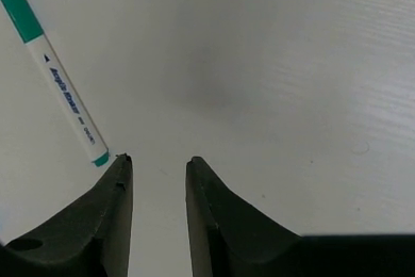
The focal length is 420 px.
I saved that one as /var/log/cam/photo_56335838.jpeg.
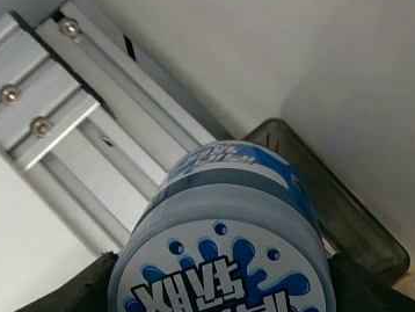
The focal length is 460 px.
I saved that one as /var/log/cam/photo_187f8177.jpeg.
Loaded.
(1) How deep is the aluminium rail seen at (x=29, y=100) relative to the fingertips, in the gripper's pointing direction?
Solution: 14.5 cm
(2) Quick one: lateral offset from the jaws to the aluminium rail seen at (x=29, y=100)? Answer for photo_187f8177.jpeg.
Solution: left: 11.9 cm
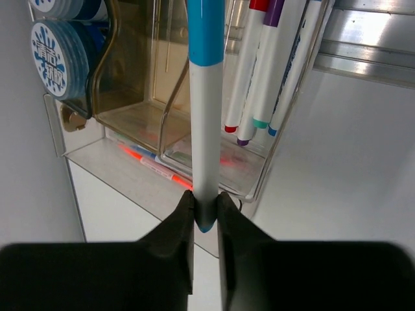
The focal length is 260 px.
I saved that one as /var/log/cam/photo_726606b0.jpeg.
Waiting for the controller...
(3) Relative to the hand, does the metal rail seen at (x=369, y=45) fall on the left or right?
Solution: right
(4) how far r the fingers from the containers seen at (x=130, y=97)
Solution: 15.0 cm
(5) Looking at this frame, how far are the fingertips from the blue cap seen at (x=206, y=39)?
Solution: 9.0 cm
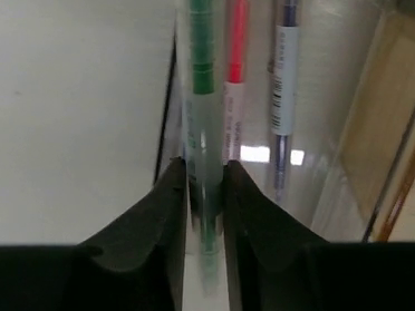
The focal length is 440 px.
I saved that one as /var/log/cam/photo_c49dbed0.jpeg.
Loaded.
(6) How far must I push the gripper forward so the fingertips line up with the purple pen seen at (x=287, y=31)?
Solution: 6.1 cm
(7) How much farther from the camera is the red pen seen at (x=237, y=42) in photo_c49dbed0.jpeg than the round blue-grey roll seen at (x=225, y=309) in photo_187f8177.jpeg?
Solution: 6.4 cm
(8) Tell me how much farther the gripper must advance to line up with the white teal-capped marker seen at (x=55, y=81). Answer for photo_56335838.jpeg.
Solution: 9.7 cm
